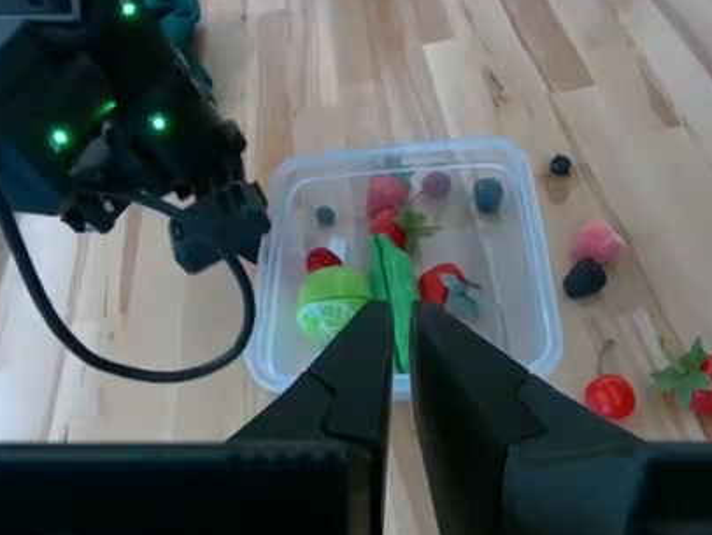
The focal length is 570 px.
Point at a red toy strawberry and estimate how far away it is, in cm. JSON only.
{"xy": [697, 378], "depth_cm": 31.5}
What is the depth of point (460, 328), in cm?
9.1
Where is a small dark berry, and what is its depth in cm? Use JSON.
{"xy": [584, 281], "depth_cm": 36.7}
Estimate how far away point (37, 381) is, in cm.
41.1
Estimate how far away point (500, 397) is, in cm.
6.8
